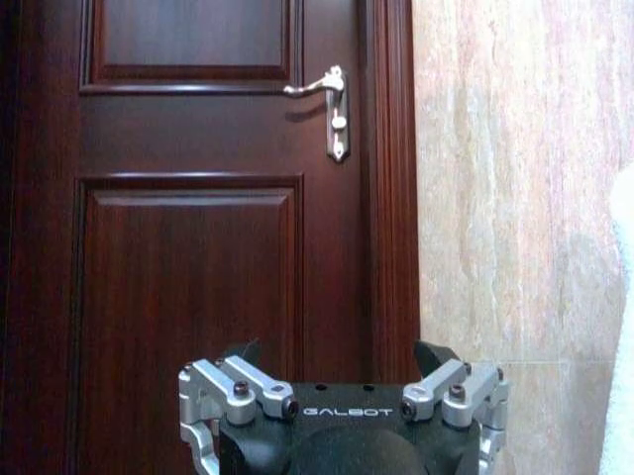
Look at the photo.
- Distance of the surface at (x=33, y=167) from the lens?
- 622 millimetres, roughly.
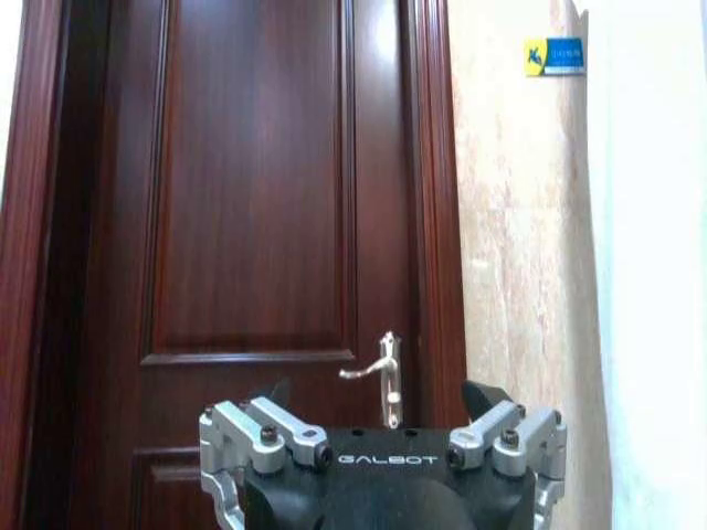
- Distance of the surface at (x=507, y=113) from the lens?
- 717 millimetres, roughly.
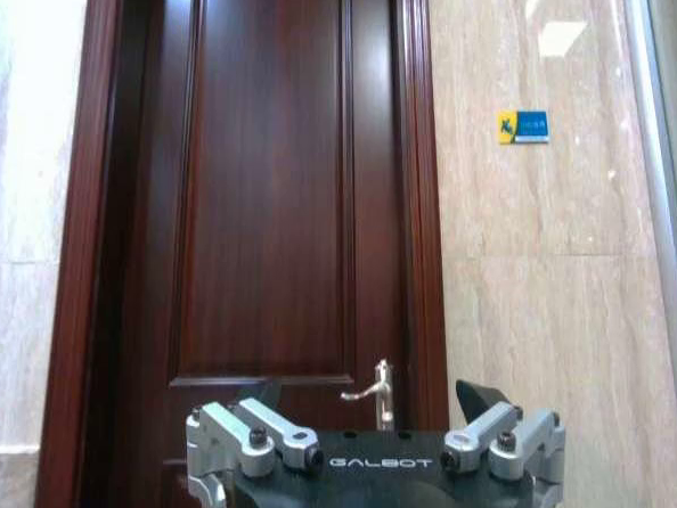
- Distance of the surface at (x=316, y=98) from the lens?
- 1012 millimetres, roughly.
